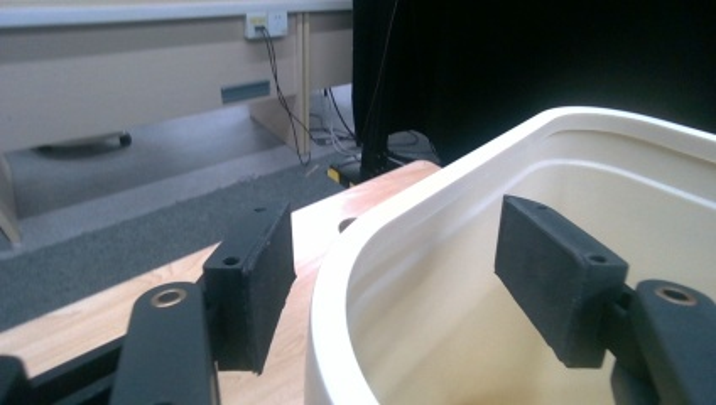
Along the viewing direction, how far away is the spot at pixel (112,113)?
About 121.8 centimeters.
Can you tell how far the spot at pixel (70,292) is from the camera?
Roughly 108.1 centimeters from the viewpoint.
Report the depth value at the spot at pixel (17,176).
148.6 centimeters, roughly.
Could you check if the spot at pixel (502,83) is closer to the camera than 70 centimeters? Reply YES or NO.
NO
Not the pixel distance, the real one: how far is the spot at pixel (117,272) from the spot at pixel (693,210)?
I'd say 136.6 centimeters.
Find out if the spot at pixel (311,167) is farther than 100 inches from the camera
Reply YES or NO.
NO
